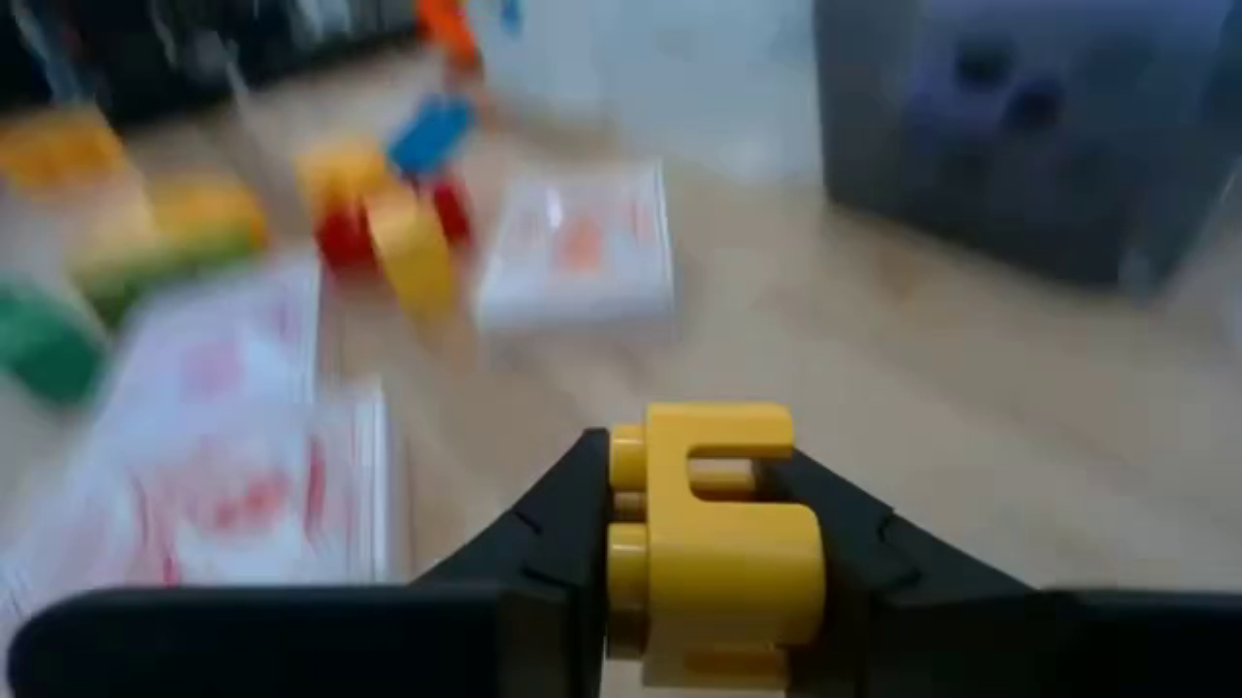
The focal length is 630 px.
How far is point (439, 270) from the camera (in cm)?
23.7
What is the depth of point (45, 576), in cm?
14.3
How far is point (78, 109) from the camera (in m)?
0.51
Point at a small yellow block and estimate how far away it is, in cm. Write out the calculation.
Position in the image: (412, 249)
Opposite edges: (381, 264), (445, 243)
Apparent size = sqrt((445 - 381)^2 + (264 - 243)^2) = 67 px
Actual size: about 2.4 cm
Distance = focal length * actual size / apparent size = 630 * 2.4 / 67 = 22.6 cm
